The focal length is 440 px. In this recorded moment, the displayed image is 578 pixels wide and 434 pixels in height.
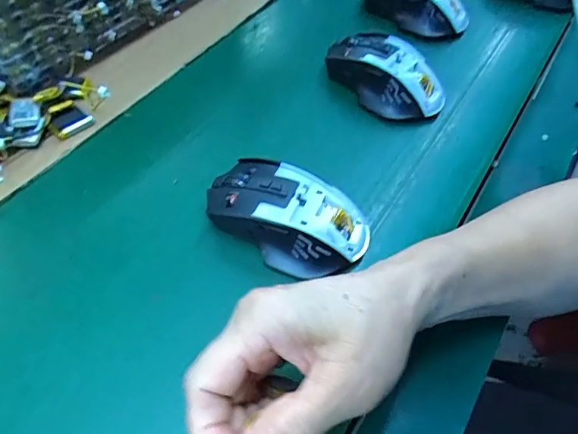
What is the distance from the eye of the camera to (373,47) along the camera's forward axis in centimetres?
39.2

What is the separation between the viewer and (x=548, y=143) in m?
0.38

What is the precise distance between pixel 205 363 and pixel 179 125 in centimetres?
28.1

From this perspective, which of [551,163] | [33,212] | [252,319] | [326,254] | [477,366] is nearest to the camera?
[252,319]

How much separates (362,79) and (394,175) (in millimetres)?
99

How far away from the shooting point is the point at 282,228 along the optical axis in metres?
0.28

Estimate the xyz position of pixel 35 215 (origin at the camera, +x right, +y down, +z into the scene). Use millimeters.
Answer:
(-185, -1, 323)

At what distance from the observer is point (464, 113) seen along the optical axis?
0.41 meters

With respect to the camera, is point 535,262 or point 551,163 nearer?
point 535,262

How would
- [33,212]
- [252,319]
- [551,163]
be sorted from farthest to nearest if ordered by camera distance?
[551,163] → [33,212] → [252,319]

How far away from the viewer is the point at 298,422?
0.559 ft

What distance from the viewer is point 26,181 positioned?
13.22 inches

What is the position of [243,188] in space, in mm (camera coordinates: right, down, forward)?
(-32, -20, 305)

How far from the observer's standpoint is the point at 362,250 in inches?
12.09

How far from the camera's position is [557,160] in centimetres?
36.8

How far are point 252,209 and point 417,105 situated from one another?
191 mm

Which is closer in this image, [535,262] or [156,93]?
[535,262]

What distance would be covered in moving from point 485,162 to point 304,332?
26.8 cm

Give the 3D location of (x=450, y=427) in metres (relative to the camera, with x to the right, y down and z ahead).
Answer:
(0.090, 0.116, 0.245)

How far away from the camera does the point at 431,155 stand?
0.37 meters

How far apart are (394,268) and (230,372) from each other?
9.0cm

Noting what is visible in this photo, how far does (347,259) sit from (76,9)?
0.994ft

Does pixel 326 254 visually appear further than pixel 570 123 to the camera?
No
